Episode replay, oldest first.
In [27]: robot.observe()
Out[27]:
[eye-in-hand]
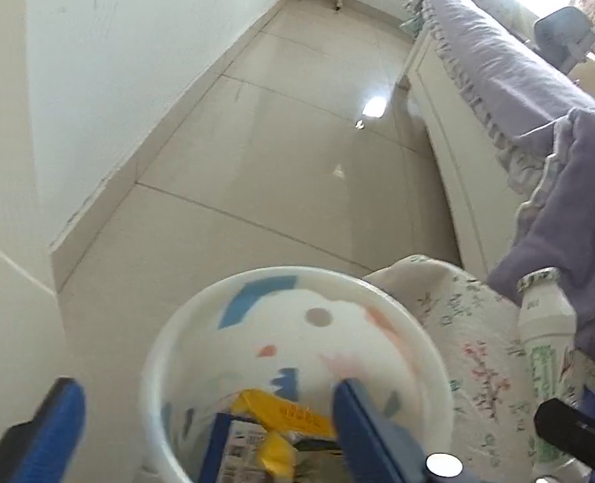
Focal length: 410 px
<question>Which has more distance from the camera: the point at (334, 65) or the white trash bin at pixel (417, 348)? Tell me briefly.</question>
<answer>The point at (334, 65), I'd say.</answer>
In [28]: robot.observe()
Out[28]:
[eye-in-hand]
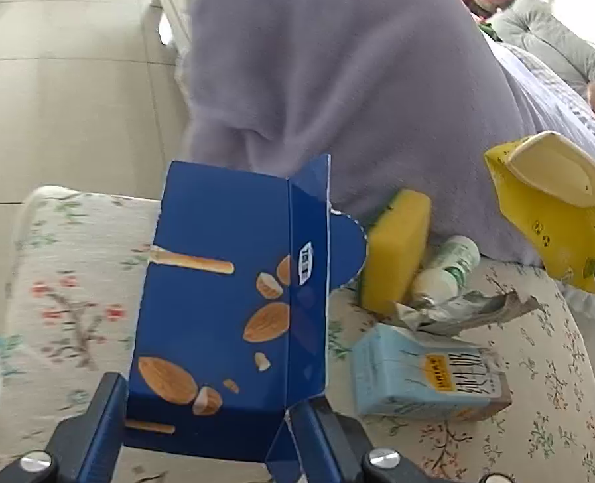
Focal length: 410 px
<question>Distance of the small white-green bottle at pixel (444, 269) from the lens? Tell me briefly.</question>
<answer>Depth: 303 millimeters.</answer>
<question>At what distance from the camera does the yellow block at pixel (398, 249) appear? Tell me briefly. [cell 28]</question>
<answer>Close to 254 millimeters.</answer>
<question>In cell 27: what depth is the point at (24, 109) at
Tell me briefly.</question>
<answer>Estimated at 169 millimeters.</answer>
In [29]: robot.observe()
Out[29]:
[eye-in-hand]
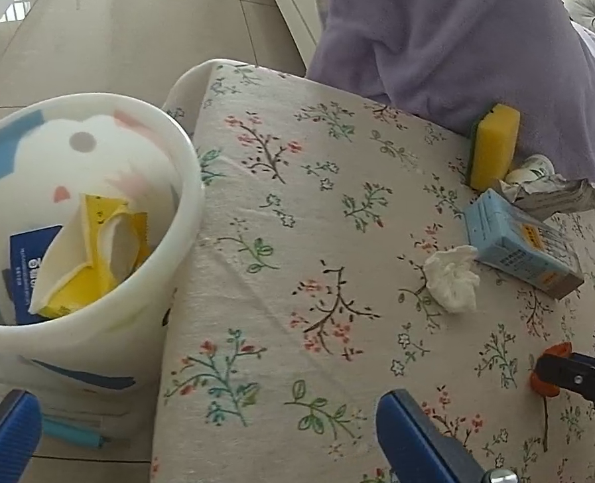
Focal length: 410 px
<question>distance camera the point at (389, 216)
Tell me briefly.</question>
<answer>Somewhere near 275 millimeters.</answer>
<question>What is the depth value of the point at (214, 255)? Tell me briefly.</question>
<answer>The point at (214, 255) sits about 206 millimeters away.</answer>
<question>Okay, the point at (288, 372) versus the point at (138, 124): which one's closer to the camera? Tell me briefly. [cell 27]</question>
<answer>Pretty sure it's the point at (288, 372).</answer>
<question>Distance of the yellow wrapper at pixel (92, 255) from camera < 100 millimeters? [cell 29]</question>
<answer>no</answer>
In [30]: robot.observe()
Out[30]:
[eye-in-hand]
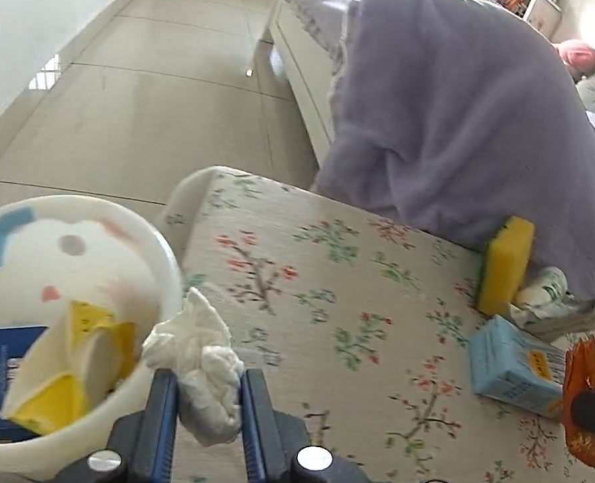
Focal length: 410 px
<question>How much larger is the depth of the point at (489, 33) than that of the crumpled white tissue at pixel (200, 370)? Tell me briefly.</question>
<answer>By about 200 millimeters.</answer>
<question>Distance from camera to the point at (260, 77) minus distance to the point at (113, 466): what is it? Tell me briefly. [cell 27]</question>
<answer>By about 832 millimeters.</answer>
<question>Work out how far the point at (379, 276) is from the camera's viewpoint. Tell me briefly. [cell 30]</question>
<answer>I'd say 291 millimeters.</answer>
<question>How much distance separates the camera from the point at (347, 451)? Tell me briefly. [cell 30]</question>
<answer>It's 190 millimeters away.</answer>
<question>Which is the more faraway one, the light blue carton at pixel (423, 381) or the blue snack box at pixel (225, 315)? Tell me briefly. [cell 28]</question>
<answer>It's the light blue carton.</answer>
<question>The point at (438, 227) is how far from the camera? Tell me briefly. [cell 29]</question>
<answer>291 millimeters or so.</answer>
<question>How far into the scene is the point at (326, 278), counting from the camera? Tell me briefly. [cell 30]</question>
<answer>I'd estimate 269 millimeters.</answer>
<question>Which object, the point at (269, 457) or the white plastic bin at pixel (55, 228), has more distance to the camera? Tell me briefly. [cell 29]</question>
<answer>The white plastic bin at pixel (55, 228) sits farther back.</answer>
